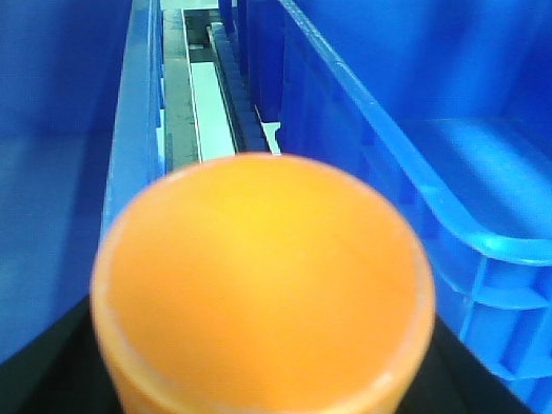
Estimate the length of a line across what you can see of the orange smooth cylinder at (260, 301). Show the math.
Actual size ≈ 4.9 cm
Endpoints: (91, 301), (434, 301)
Apparent size = 434 − 91 = 343 px
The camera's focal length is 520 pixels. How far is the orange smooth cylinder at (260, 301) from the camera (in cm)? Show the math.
Depth = focal length × actual size / apparent size = 520 × 4.9 / 343 = 7.4 cm
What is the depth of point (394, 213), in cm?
8.6
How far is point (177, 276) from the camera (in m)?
0.07
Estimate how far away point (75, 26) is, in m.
0.52
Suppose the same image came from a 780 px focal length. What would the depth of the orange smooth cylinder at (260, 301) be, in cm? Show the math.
Depth = focal length × actual size / apparent size = 780 × 4.9 / 343 = 11.1 cm
